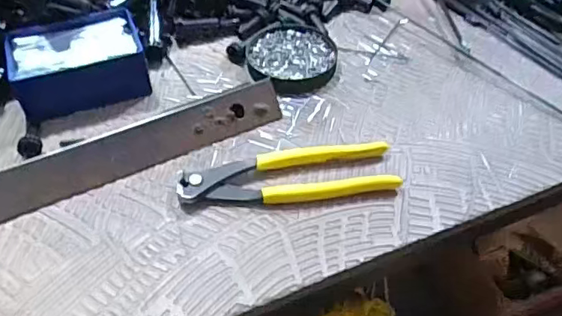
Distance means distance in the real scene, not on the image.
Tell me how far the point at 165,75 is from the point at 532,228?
2.485 ft

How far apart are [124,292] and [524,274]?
92.1 centimetres

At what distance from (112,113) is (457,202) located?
30.2 centimetres

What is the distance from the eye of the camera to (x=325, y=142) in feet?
1.445

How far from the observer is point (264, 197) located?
0.389 meters

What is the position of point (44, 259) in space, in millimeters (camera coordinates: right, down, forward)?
(-165, 71, 363)

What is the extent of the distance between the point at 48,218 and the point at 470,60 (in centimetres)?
40.6

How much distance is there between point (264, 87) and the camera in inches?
17.58

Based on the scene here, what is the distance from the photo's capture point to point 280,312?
3.637 feet

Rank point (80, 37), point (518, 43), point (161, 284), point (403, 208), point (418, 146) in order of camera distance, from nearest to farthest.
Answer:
point (161, 284)
point (403, 208)
point (418, 146)
point (80, 37)
point (518, 43)

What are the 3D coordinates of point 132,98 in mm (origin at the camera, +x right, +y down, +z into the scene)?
(-137, -55, 479)

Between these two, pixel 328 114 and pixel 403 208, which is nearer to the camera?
pixel 403 208

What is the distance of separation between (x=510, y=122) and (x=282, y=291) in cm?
25.7

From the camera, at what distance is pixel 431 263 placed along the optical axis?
1.106 m

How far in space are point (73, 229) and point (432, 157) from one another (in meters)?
0.285

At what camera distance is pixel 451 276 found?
3.552 feet

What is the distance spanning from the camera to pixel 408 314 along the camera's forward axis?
1140 mm

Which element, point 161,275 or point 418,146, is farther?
point 418,146

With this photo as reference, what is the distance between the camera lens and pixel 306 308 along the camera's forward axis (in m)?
1.115

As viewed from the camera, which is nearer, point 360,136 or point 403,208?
point 403,208

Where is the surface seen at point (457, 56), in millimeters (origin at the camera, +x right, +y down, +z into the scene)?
(176, -101, 518)

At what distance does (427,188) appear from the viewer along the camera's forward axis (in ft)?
1.333

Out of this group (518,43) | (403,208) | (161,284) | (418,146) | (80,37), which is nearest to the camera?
(161,284)
